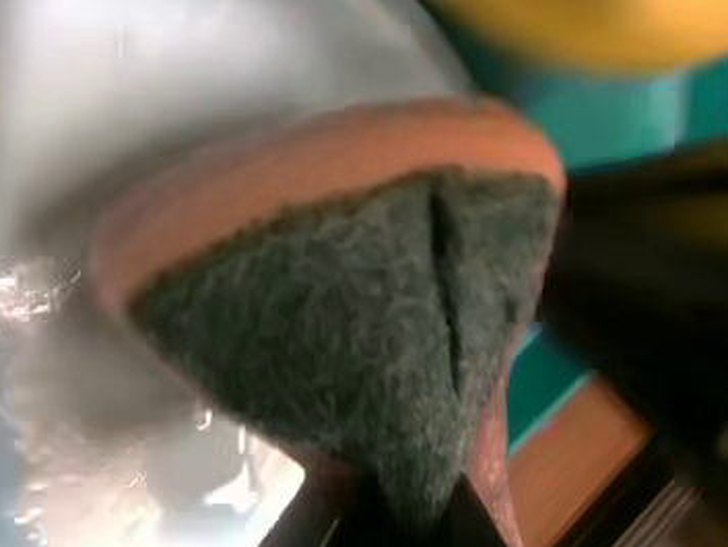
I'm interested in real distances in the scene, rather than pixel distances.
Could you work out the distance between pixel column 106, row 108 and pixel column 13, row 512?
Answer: Approx. 68 mm.
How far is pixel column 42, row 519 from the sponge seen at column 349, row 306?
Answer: Approx. 74 mm.
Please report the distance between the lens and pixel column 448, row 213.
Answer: Approx. 81 mm.
